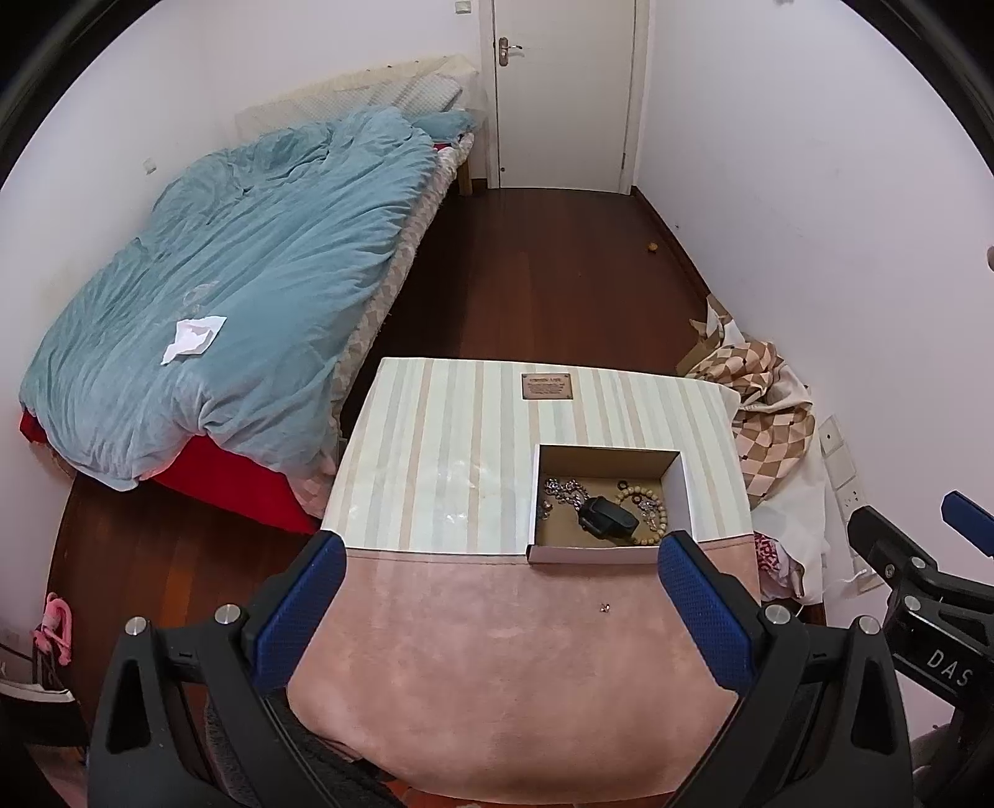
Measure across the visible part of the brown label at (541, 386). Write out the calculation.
Real size ≈ 7.4 cm
Endpoints: (522, 386), (571, 386)
Size in pixels = 571 - 522 = 49 px
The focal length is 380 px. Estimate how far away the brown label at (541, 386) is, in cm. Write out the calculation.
Depth = focal length · real size / size in pixels = 380 · 7.4 / 49 = 57.4 cm
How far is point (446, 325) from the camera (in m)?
1.34
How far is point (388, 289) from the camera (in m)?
0.77
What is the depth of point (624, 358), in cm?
123.8
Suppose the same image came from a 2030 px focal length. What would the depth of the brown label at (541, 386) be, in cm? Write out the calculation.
Depth = focal length · real size / size in pixels = 2030 · 7.4 / 49 = 306.6 cm
